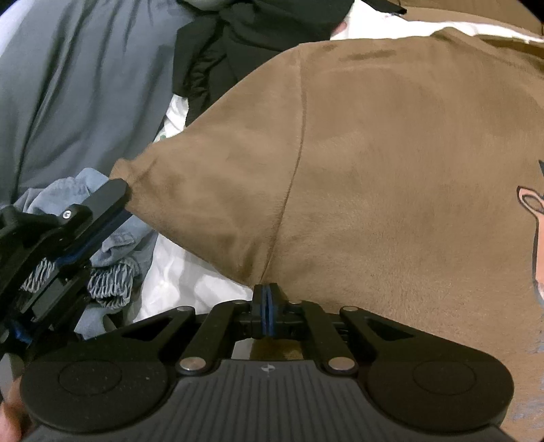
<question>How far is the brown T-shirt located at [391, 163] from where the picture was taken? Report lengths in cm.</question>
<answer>About 15.4cm</answer>
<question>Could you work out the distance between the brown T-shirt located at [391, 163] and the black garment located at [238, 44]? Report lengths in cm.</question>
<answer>About 23.8cm</answer>
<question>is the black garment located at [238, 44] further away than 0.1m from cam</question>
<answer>Yes</answer>
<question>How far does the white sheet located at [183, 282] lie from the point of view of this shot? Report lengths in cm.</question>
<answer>About 20.8cm</answer>
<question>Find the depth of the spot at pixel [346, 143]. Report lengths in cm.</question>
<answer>About 17.3cm</answer>
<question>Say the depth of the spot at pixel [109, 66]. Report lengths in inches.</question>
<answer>About 11.0in</answer>
